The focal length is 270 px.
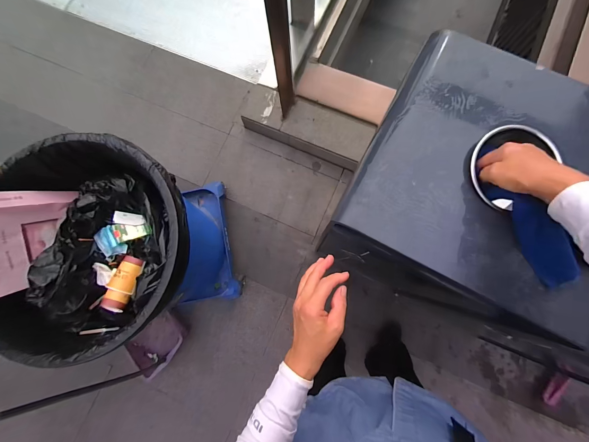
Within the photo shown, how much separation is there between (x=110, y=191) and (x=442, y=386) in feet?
4.653

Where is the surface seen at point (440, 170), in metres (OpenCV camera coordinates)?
(0.212, -0.073, 0.396)

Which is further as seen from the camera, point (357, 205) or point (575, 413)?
point (575, 413)

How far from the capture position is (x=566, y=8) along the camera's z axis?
1427 mm

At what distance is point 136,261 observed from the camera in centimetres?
71.9

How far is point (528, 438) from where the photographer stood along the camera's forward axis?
1118 millimetres

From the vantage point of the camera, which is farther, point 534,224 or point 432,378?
point 432,378

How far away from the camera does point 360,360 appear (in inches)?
45.23

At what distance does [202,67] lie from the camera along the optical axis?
55.12 inches

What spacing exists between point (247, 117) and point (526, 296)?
1.204 metres

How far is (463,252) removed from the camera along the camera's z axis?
1.252ft

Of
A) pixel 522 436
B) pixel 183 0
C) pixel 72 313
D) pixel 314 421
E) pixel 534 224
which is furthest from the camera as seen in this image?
pixel 183 0

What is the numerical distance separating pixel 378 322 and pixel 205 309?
76.2 centimetres

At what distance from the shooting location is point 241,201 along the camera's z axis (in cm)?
132.1

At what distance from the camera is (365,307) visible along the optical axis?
118.5 centimetres

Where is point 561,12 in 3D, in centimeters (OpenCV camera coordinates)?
(141.1, -110.2, 144.2)

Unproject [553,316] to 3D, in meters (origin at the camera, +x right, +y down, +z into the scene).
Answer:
(0.341, 0.126, 0.361)

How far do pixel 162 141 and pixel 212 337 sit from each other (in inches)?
36.80

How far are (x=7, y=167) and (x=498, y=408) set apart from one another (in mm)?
1856

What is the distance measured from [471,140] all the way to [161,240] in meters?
0.682

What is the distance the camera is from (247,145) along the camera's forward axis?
1.335 metres

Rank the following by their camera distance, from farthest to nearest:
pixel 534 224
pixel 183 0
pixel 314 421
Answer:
pixel 183 0 > pixel 314 421 > pixel 534 224

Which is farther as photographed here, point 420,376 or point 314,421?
point 420,376
